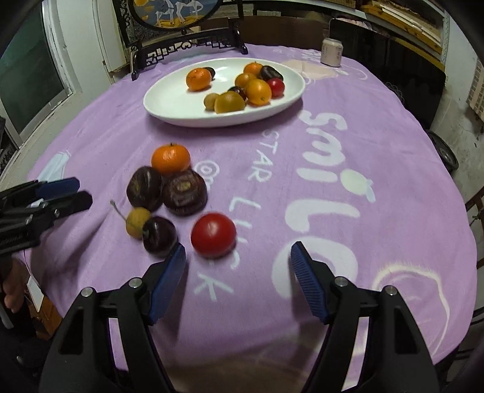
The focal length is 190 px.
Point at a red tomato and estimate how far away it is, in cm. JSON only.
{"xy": [214, 235], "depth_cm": 11.9}
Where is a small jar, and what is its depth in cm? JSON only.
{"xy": [332, 51], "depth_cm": 35.7}
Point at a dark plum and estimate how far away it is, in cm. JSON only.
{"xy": [159, 236], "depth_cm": 12.0}
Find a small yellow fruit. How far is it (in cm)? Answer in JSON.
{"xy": [138, 221], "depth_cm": 13.0}
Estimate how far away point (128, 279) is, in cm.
11.9
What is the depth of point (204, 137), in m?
0.21
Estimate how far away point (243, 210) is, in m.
0.15
